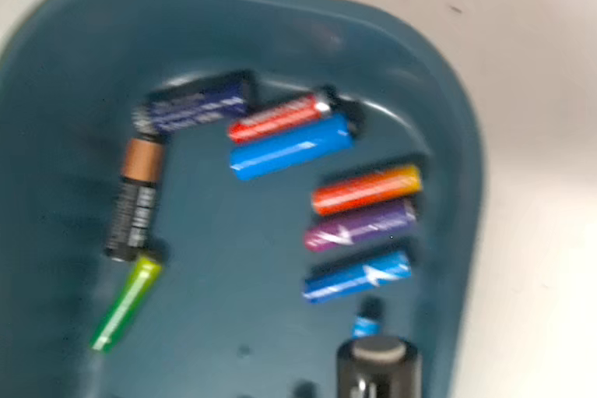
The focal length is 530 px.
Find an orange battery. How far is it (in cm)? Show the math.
Position in the image: (399, 181)
Edge pixels: (312, 203), (420, 176)
Span in pixels = sqrt((420 - 312)**2 + (203 - 176)**2) = 111 px
Real span ~ 4.3 cm
Distance from the camera = focal length * real span / span in pixels = 530 * 4.3 / 111 = 20.5 cm
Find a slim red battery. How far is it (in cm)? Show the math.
Position in the image: (307, 109)
Edge pixels: (229, 137), (333, 98)
Span in pixels = sqrt((333 - 229)**2 + (137 - 98)**2) = 111 px
Real span ~ 4.4 cm
Distance from the camera = focal length * real span / span in pixels = 530 * 4.4 / 111 = 21.0 cm
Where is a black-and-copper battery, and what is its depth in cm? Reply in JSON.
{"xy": [145, 148], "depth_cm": 21.4}
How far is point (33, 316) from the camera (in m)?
0.201
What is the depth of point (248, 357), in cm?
21.6
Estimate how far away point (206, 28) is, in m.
0.188
